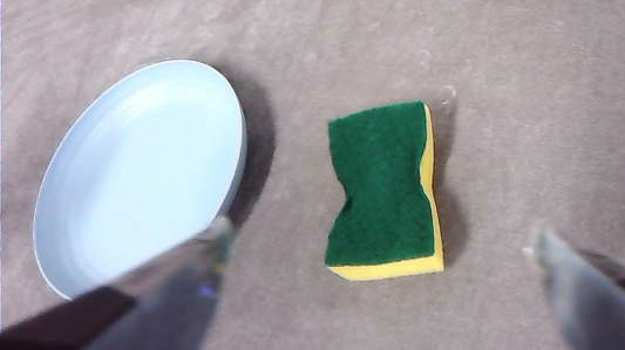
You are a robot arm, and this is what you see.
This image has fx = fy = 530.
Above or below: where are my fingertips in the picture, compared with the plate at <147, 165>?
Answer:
In the picture, the fingertips are below the plate at <147, 165>.
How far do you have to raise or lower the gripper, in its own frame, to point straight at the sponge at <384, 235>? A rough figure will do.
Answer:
You'd move 9 centimeters down.
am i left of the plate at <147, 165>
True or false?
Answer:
false
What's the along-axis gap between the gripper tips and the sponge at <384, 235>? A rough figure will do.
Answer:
Still 14 centimeters.
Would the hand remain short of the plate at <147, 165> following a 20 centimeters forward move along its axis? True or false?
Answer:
true
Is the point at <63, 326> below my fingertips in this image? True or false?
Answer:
True.
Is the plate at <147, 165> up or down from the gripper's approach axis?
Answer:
Shift down.
